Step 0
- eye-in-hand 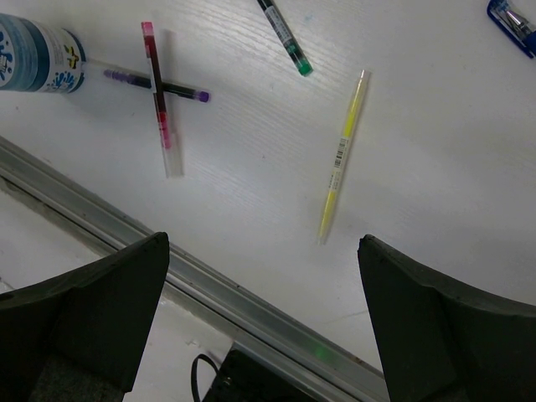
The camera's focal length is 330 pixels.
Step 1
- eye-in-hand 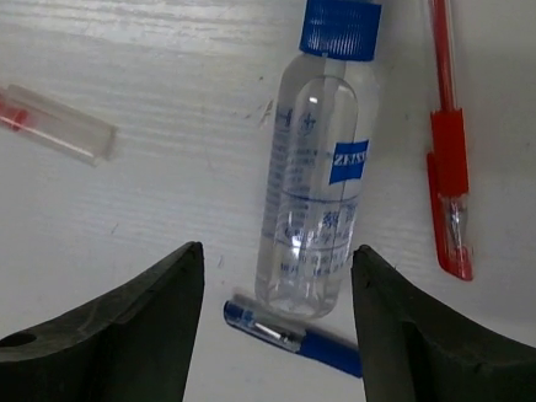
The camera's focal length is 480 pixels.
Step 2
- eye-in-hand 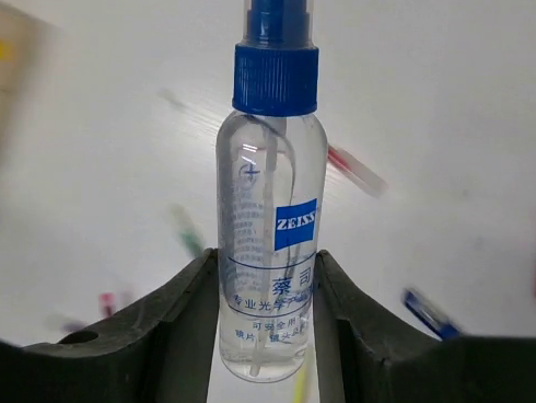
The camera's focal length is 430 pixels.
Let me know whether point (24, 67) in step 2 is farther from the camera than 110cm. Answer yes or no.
no
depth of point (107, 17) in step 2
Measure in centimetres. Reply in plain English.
Along the camera's viewing axis, point (107, 17) in step 2 is 41.4cm out.
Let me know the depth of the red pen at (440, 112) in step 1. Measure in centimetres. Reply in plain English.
The z-distance from the camera to the red pen at (440, 112) in step 1 is 15.6cm.
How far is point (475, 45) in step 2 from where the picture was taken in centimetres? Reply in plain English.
Relative to the camera, point (475, 45) in step 2 sits at a depth of 30.4cm.
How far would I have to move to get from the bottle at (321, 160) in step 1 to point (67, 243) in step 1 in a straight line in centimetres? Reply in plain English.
Measured point to point, the bottle at (321, 160) in step 1 and point (67, 243) in step 1 are 12.4cm apart.
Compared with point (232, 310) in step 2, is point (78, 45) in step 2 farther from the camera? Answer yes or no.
yes
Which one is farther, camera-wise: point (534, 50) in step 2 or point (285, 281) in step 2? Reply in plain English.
Looking at point (534, 50) in step 2 and point (285, 281) in step 2, the one further back is point (534, 50) in step 2.
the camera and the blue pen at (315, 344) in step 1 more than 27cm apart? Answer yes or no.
no
